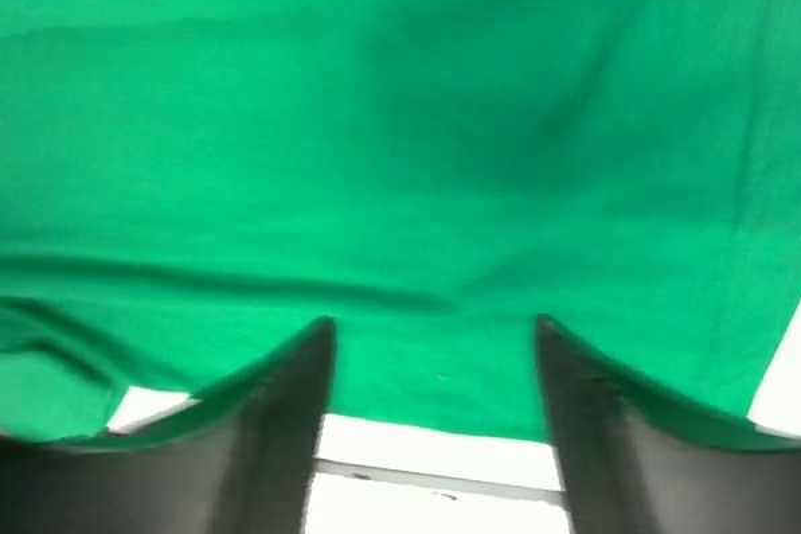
Question: How far off is the green cloth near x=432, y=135 from whoever took this picture? In centimeters, please. Tell me briefly.
Answer: Roughly 18.3 centimeters.

Question: How far do the fingertips need to slide left or right to match up with the green cloth? In centimeters, please. Tell me briefly.
Answer: 0.2 centimeters left, more or less.

